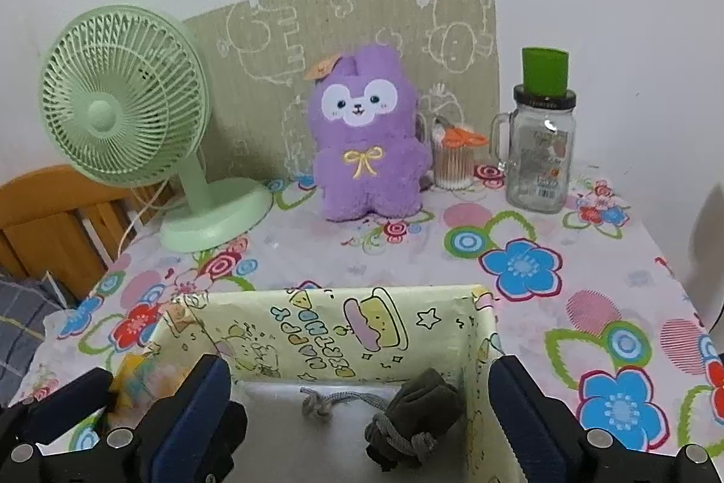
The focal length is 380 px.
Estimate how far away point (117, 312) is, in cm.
38.1
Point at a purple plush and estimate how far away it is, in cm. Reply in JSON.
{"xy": [369, 164], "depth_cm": 41.3}
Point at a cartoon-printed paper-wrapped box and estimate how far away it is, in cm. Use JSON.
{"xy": [380, 336], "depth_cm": 21.8}
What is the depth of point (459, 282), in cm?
34.1
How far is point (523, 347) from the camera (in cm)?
27.3
